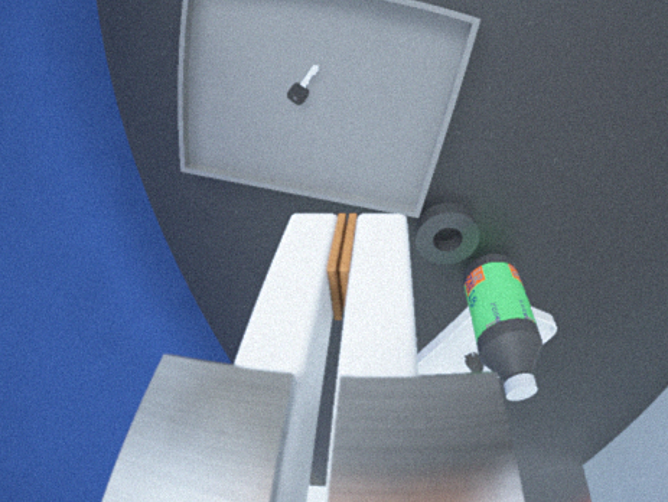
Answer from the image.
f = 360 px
Using depth, how far is the charger at 473,362 from the key at 300,88, in centimeters?
=> Approx. 44 cm.
Using depth, how far is the tray at 349,104 from the bottle at 502,323, in centimeters?
=> Approx. 25 cm.
Using depth, how far is the spot at 282,29 from the spot at 64,212, in centimeters?
=> Approx. 40 cm.
Using depth, how far is the spot at 404,38 from the spot at 266,227, in centimeters?
=> Approx. 25 cm.
Using depth, how far is the spot at 209,2 from the spot at 71,90, in centimeters?
=> Approx. 31 cm.
What depth would a depth sensor at the camera report for the key at 300,88, in centimeters?
=> Approx. 29 cm.
